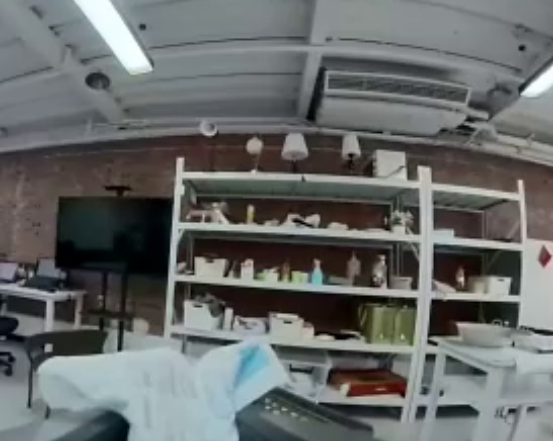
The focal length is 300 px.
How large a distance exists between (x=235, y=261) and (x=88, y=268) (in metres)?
1.393

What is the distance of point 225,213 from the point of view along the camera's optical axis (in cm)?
253.5

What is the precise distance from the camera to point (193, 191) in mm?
2845

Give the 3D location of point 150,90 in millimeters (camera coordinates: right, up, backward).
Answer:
(-1196, 1364, -2830)

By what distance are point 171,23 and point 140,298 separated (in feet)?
8.176

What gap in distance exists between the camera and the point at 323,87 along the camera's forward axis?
2559mm

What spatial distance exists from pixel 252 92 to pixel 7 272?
329.6 centimetres

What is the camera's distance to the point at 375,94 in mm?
2507

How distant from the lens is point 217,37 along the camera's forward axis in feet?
7.294

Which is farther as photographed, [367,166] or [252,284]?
[367,166]

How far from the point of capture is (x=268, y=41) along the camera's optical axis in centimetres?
230.5

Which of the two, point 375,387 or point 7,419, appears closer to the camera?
point 7,419

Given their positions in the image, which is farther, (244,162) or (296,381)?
(244,162)

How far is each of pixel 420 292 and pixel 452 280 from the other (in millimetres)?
845

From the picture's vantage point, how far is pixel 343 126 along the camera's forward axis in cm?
307.2

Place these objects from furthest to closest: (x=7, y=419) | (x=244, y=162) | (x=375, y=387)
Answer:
(x=244, y=162), (x=375, y=387), (x=7, y=419)

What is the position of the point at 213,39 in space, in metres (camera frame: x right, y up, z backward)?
(-0.419, 1.433, -2.234)

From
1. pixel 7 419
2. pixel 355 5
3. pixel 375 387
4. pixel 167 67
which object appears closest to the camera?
pixel 7 419

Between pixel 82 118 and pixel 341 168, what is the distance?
2995 mm

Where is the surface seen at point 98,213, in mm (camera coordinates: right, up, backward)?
(-1566, 98, -2410)

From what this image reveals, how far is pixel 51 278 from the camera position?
241.0 cm

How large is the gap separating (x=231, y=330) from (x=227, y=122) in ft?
6.504

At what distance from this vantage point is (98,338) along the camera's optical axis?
1.475 meters
